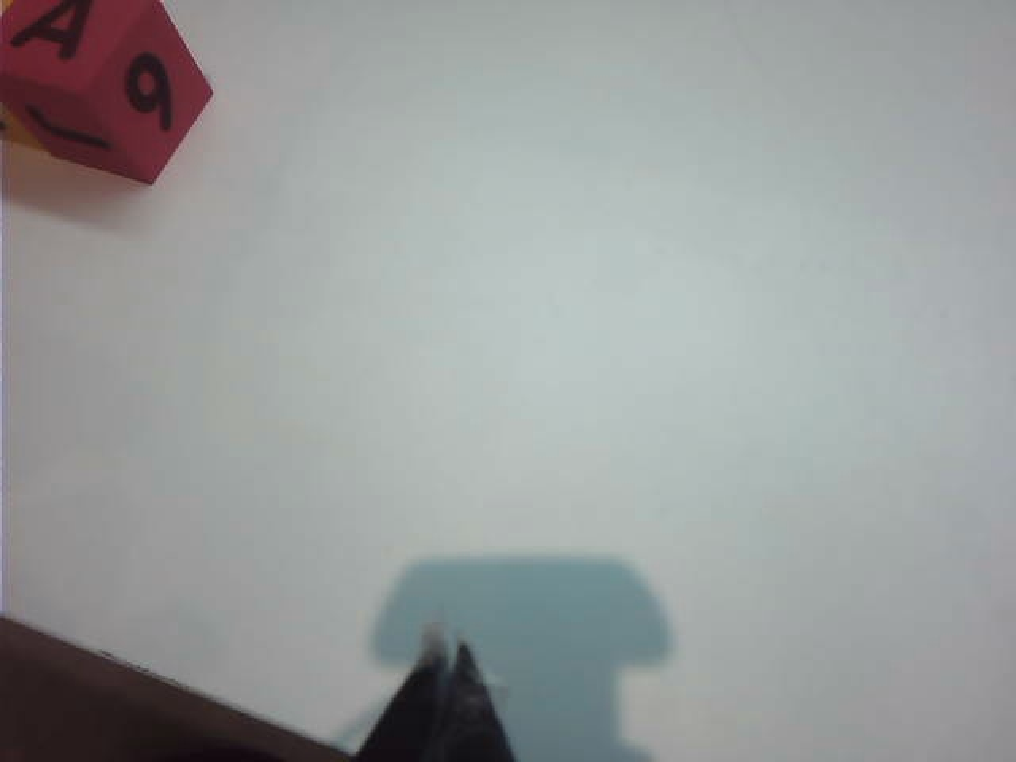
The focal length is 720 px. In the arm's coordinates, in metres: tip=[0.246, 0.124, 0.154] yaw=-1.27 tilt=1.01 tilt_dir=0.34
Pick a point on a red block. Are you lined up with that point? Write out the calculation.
Red block: at (100, 75)
Where the gripper would land if lowered straight down: (513, 701)
Error right in the picture: about -0.146 m
Error up in the picture: about 0.194 m
Picture right, in the arm's axes = (cos(yaw), sin(yaw)) = (cos(-1.27), sin(-1.27)) = (0.296, -0.955)
Picture up, in the arm's axes = (-sin(yaw), cos(yaw)) = (0.955, 0.296)
Move = error right * picture right + error up * picture up = -0.146 * (0.296, -0.955) + 0.194 * (0.955, 0.296) = (0.142, 0.197) m
Target = tip + move = (0.246, 0.124) + (0.142, 0.197) = (0.388, 0.321) m
Distance to move = sqrt(0.142^2 + 0.197^2) = 0.243 m
Lined up (within 0.02 m)? 0.243 >= 0.02, so no
